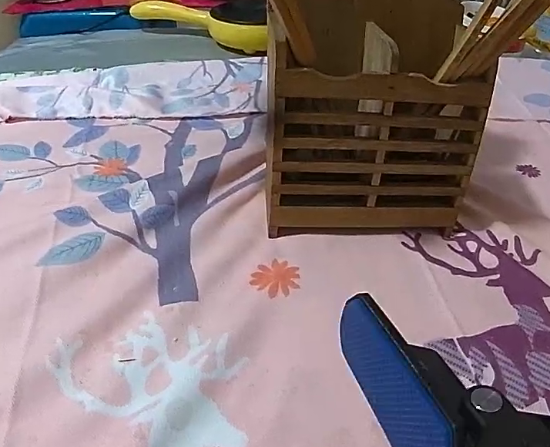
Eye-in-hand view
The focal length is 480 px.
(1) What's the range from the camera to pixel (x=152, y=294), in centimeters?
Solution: 27 centimeters.
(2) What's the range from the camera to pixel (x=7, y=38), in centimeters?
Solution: 159 centimeters.
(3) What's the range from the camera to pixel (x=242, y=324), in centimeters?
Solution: 26 centimeters.
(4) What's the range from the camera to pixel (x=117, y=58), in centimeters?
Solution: 61 centimeters.
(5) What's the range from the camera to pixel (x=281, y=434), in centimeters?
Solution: 21 centimeters.
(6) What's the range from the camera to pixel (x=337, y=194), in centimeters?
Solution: 32 centimeters.
